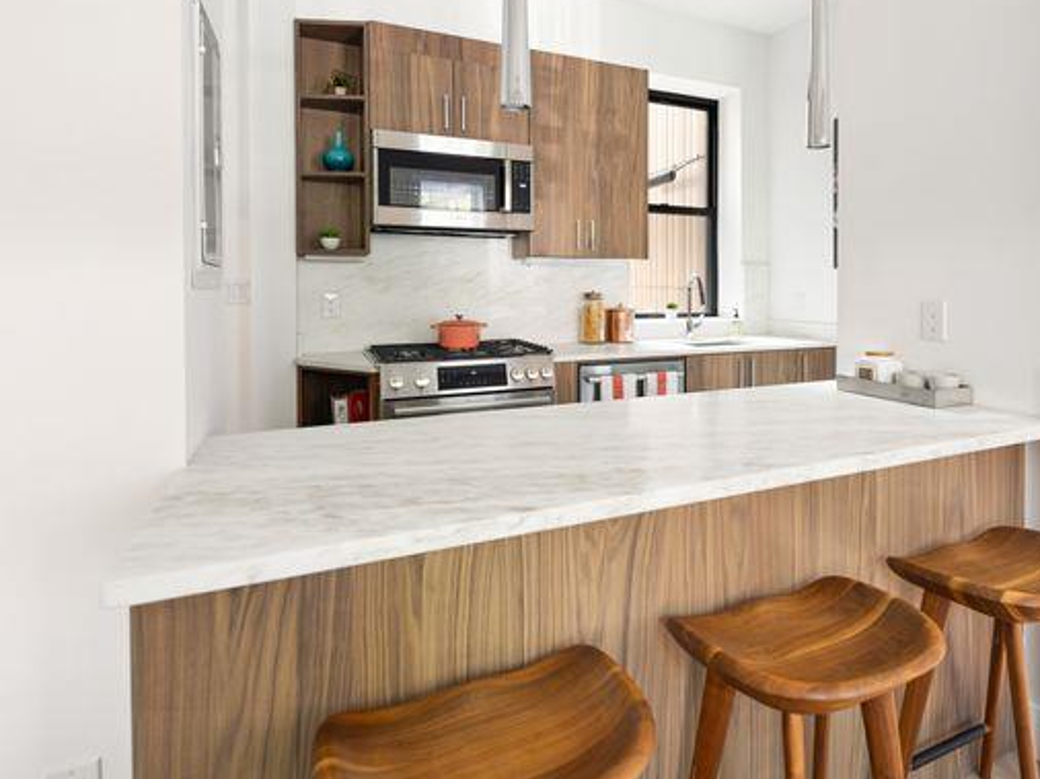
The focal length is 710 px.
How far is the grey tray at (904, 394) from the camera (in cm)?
189.2
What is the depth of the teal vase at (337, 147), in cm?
320.1
